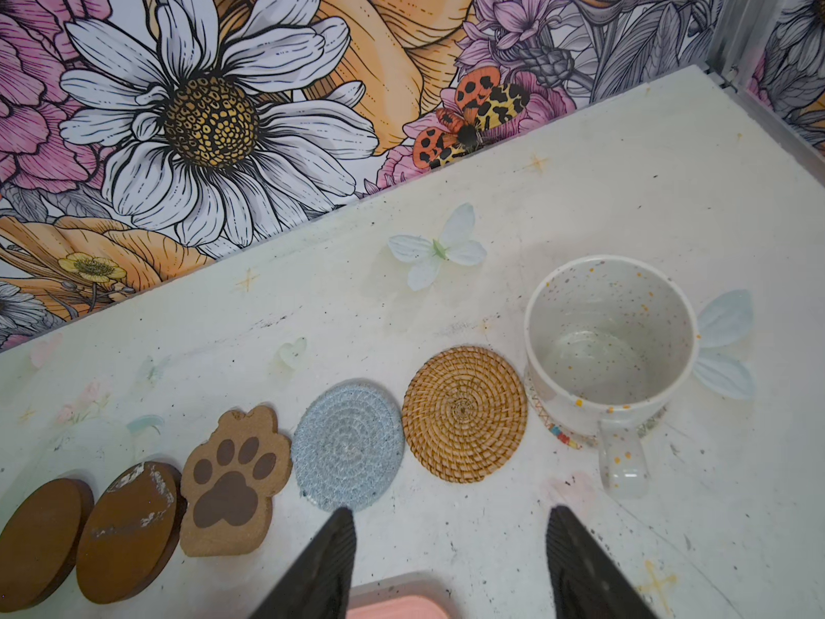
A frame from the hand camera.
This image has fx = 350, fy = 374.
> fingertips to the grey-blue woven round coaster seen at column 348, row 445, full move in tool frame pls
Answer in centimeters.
left by 9.1 cm, down by 13.6 cm, forward by 16.2 cm
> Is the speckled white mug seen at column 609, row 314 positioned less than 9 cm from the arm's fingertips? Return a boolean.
false
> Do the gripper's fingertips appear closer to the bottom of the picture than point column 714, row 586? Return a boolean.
false
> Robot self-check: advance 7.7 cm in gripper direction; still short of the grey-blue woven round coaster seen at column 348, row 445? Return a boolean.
true
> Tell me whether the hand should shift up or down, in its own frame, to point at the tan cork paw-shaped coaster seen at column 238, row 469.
down
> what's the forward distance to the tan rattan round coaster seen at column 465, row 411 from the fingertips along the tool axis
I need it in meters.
0.168 m
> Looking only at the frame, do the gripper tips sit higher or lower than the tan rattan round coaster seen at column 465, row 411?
lower
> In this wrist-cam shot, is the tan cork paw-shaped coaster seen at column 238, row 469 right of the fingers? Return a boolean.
false
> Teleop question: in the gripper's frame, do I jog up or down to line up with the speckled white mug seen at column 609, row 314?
down
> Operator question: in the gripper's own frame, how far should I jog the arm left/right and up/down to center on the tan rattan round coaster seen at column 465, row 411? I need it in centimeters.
right by 1.0 cm, down by 10.5 cm
